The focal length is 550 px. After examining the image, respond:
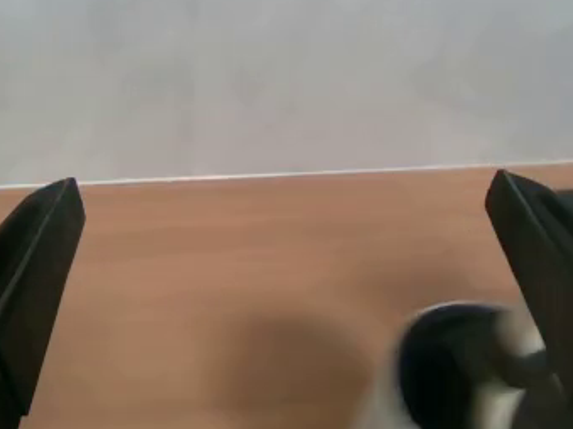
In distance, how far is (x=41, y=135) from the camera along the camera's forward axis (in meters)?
0.694

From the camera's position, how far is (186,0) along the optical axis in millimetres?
625

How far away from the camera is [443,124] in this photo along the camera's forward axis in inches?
33.68

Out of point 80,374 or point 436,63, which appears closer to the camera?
point 80,374

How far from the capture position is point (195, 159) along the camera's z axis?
0.779m

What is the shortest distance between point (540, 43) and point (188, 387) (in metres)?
0.667

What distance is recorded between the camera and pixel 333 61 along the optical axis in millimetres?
731

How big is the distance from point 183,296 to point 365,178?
1.237 ft

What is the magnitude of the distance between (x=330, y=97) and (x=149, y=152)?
0.854ft

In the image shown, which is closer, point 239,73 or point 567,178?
point 239,73

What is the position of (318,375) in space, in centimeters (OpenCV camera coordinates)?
(3.2, 16.3, 56.2)

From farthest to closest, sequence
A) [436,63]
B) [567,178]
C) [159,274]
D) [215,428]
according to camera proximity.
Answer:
[567,178] → [436,63] → [159,274] → [215,428]

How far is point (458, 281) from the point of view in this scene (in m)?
0.722

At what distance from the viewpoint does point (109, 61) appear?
64.8cm

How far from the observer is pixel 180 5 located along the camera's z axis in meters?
0.627

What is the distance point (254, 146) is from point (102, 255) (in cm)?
27.5

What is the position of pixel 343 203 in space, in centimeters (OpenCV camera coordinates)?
(8.1, -1.6, 79.6)

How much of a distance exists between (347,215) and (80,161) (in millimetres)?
374

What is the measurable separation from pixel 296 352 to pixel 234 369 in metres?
0.071

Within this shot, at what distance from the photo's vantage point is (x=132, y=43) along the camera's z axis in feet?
2.104

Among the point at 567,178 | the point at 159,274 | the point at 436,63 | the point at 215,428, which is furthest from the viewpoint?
the point at 567,178

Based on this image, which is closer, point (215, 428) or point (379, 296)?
point (215, 428)

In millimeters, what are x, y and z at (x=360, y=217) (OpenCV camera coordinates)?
(103, 3, 780)
